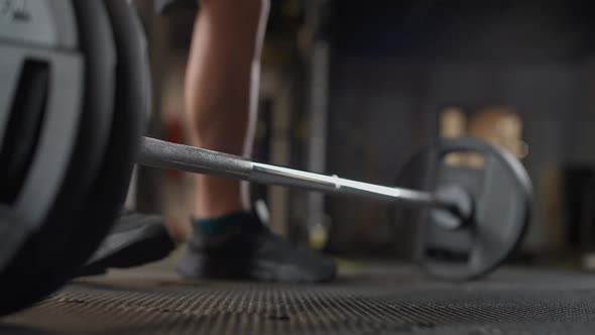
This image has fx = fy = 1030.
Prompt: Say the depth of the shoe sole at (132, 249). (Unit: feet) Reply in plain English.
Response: The shoe sole at (132, 249) has a depth from the camera of 7.4 feet.

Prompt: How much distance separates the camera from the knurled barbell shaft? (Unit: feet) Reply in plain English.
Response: The distance from the camera to the knurled barbell shaft is 7.1 feet.

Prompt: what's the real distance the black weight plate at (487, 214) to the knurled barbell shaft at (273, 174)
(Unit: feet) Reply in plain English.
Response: From the black weight plate at (487, 214) to the knurled barbell shaft at (273, 174) it is 3.7 feet.

